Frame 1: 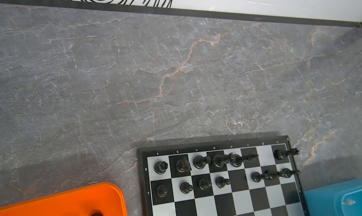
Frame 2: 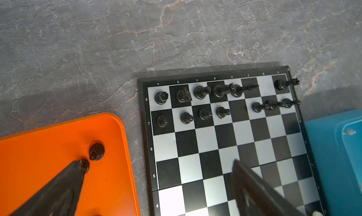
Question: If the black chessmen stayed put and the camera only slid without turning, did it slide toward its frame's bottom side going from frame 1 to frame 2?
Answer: yes

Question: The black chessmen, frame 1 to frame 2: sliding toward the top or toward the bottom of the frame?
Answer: toward the top

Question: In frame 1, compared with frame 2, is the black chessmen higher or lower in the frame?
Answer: lower

